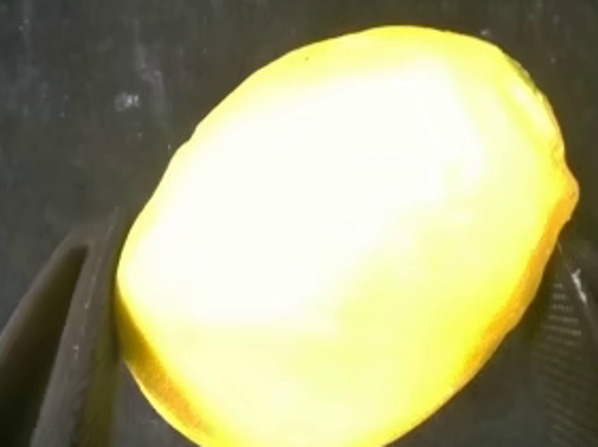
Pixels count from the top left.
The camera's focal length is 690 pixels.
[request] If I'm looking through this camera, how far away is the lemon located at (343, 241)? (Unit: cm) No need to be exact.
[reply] 9 cm
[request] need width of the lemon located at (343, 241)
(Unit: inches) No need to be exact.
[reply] 3 in
